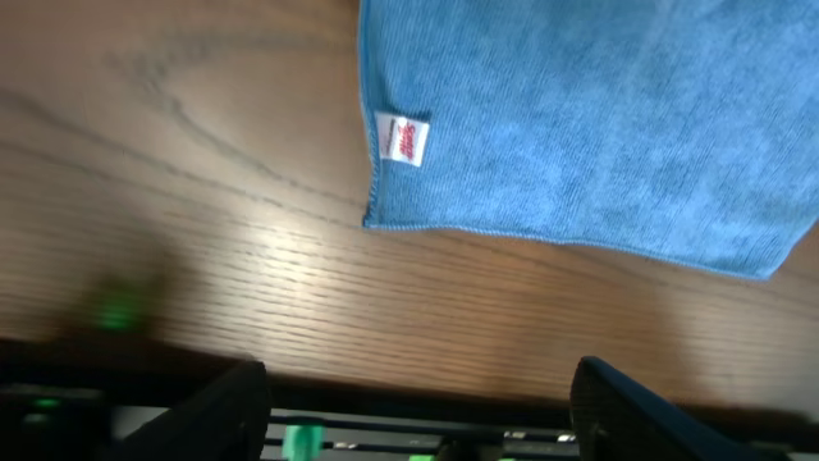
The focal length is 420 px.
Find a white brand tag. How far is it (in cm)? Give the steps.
Pixel: (402, 132)
Edges: (377, 134), (423, 144)
Size in pixels = √((423 - 377)² + (144 - 134)²) = 47 px
Physical size ≈ 2.2 cm
Distance from the camera = focal length · physical size / size in pixels = 420 · 2.2 / 47 = 19.7 cm
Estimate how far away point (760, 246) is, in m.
0.26
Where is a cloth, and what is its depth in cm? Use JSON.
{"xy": [618, 113], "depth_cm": 21.0}
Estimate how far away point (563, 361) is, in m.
0.29
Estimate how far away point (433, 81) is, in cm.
19.1
